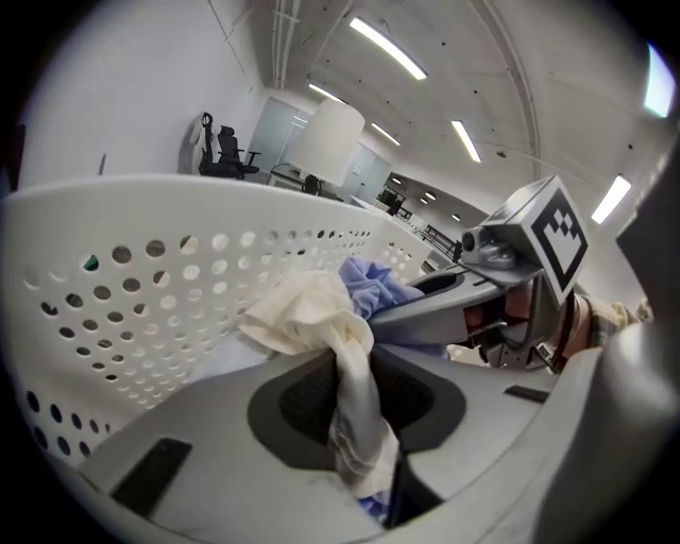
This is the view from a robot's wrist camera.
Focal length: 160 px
Which is further into the scene, the spot at pixel (247,194) or the spot at pixel (345,136)?
the spot at pixel (345,136)
Estimate the distance from the camera to the spot at pixel (337,189).
557.0 cm
checking depth order, the spot at pixel (414,239) or the spot at pixel (343,125) nearer the camera?
the spot at pixel (414,239)
How far away from the viewer does the spot at pixel (463,148) sit?
326.0 cm
How distant is the spot at pixel (345,136) from the spot at pixel (463,148)?
518.6 cm
i need the depth for the spot at pixel (418,334)
9.6 cm
